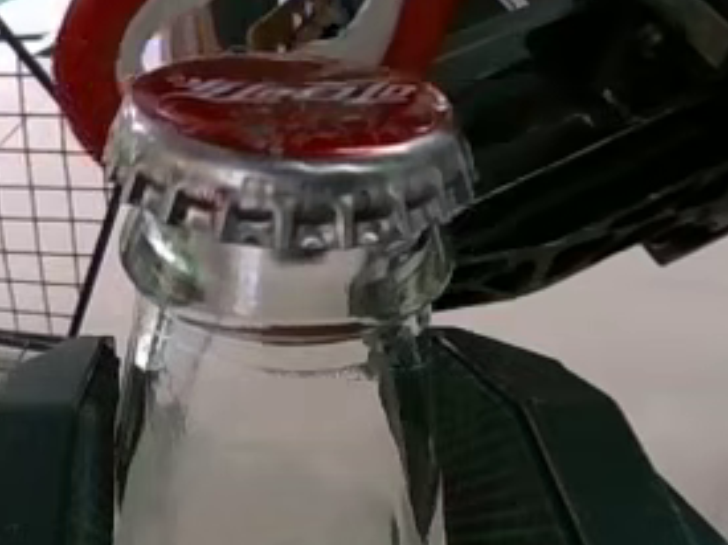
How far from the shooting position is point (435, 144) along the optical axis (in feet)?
0.292

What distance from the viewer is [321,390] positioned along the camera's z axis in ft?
0.297

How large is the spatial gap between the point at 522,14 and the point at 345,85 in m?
0.075

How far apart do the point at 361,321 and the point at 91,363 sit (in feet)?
0.085

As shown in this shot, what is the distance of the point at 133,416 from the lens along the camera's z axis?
0.096 meters

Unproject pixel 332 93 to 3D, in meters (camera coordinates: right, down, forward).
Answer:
(-0.003, -0.016, 0.096)

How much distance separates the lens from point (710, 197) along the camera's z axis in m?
0.164

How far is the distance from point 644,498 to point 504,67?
9.5 cm

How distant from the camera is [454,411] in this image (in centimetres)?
9.8

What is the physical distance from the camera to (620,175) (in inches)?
6.10

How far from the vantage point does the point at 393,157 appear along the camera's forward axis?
0.086m

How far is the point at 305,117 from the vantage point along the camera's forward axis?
0.092 m

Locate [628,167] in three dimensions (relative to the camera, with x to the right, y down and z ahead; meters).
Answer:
(0.036, -0.014, 0.155)

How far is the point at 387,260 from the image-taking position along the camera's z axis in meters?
0.087

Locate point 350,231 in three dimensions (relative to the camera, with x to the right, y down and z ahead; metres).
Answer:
(-0.001, -0.003, 0.084)

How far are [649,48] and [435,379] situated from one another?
0.082 metres
